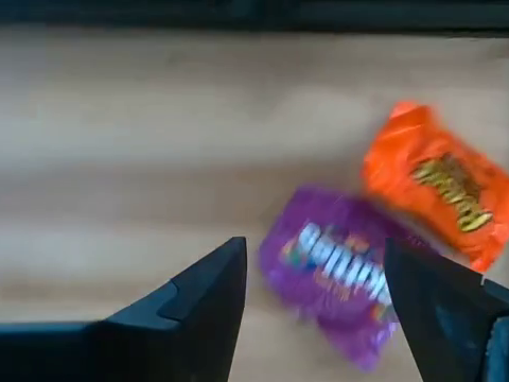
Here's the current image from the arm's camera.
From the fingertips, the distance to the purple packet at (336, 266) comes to 7 cm.
